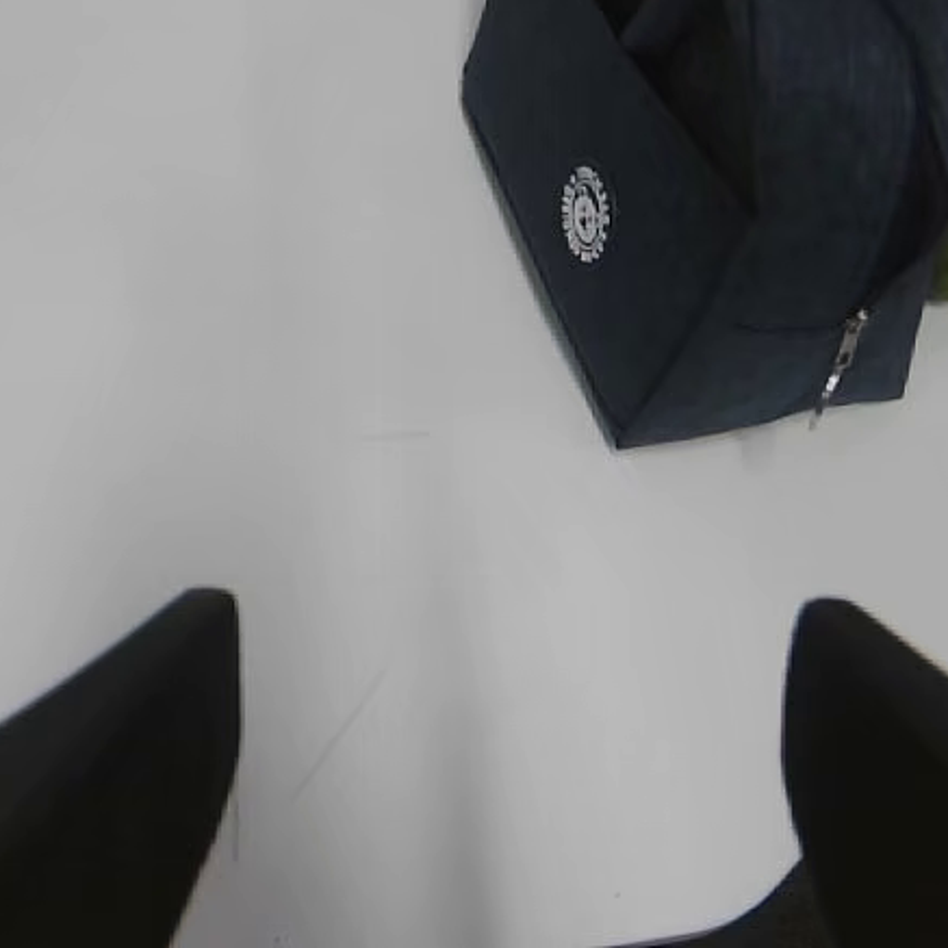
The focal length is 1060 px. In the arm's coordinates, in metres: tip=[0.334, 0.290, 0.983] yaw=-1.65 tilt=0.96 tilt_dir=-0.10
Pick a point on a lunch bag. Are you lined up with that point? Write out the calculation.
Lunch bag: pixel (736, 189)
Going straight down, the gripper lands at: (494, 856)
Offset right in the image ≈ 0.042 m
Offset up in the image ≈ 0.102 m
Image right, in the arm's axes = (cos(yaw), sin(yaw)) = (cos(-1.65), sin(-1.65)) = (-0.079, -0.997)
Image up, in the arm's axes = (-sin(yaw), cos(yaw)) = (0.997, -0.079)
Move = offset right · image right + offset up · image up = 0.042 · (-0.079, -0.997) + 0.102 · (0.997, -0.079) = (0.098, -0.050) m
New position = tip + move = (0.334, 0.290) + (0.098, -0.050) = (0.432, 0.240) m
Distance to move = √(0.098² + (-0.050)²) = 0.110 m
Lined up (within 0.02 m)? 0.110 ≥ 0.02, so no
